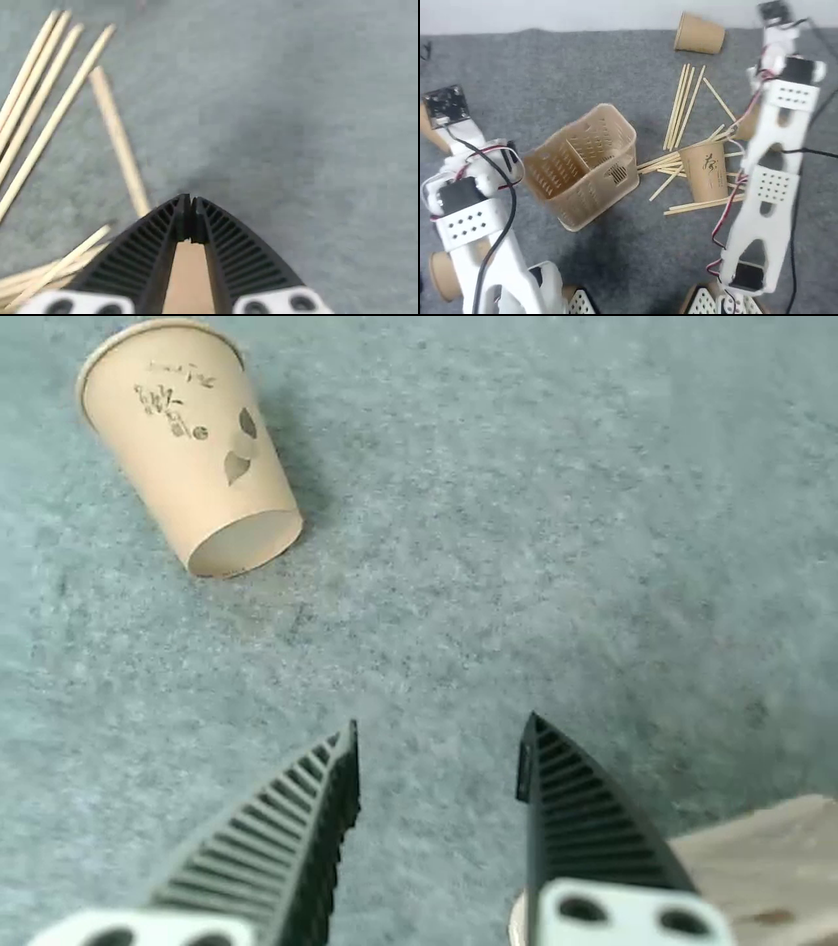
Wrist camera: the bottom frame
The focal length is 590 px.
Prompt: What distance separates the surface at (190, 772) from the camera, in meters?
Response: Its depth is about 0.247 meters.

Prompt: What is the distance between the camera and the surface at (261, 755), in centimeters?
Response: Looks like 24.7 centimeters.

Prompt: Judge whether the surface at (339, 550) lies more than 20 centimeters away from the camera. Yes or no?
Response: Yes

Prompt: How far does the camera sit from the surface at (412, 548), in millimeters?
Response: Depth: 268 millimeters.

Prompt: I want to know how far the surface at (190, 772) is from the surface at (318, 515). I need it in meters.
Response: 0.123 meters

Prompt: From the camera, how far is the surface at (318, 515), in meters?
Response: Estimated at 0.271 meters.

